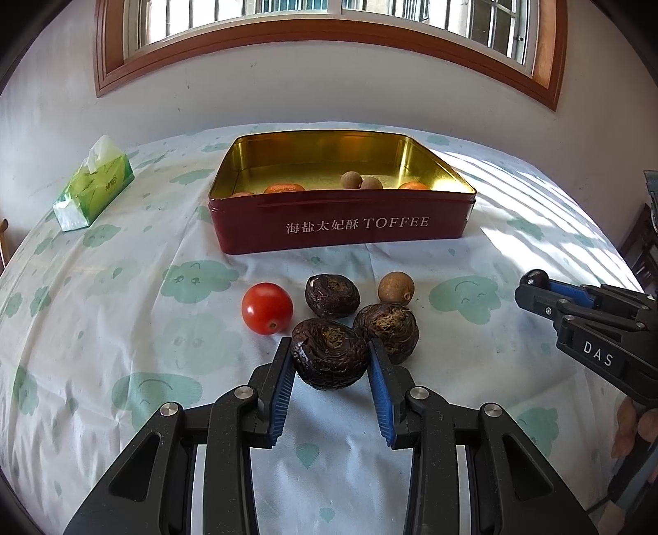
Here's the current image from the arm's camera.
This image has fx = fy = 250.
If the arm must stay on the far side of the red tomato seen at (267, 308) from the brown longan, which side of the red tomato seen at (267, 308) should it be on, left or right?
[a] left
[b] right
a
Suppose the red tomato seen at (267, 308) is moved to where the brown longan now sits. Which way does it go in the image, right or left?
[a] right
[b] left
a
